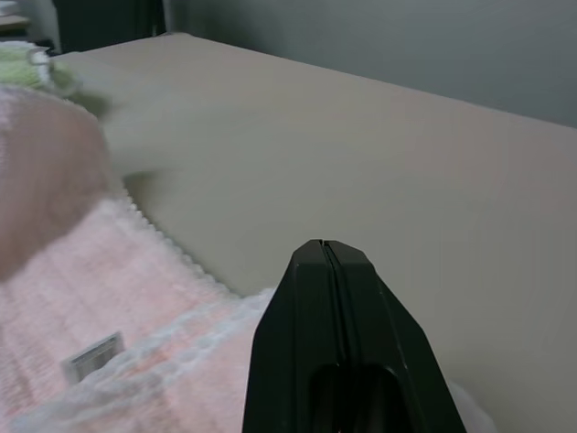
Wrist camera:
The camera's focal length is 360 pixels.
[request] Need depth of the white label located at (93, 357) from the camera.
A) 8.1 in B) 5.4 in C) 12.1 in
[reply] B)
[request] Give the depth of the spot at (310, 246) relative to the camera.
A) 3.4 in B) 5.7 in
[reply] A)
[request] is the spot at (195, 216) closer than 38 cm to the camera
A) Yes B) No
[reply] A)
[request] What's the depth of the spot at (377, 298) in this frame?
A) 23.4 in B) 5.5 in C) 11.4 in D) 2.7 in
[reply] D)
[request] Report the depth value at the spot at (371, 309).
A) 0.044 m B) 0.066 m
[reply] B)
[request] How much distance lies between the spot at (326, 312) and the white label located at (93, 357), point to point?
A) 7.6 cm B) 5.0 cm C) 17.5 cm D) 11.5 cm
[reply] D)
